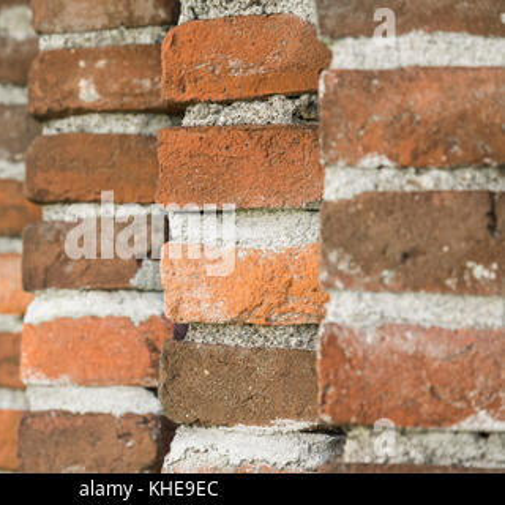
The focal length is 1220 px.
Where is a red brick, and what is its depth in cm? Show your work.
Location: (242, 59)
Edge pixels: (163, 65), (329, 51)
Apparent span = √((329 - 163)² + (65 - 51)²) = 167 px
True span ≈ 10.4 cm
Distance = focal length · true span / apparent span = 1220 · 10.4 / 167 = 76.0 cm
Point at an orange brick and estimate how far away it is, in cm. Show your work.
Location: (245, 288)
Edge pixels: (163, 284), (321, 288)
Apparent span = √((321 - 163)² + (288 - 284)²) = 158 px
True span ≈ 9.7 cm
Distance = focal length · true span / apparent span = 1220 · 9.7 / 158 = 74.9 cm
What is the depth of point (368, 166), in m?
0.662
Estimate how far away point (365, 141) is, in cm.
66.1
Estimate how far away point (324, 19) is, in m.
0.667
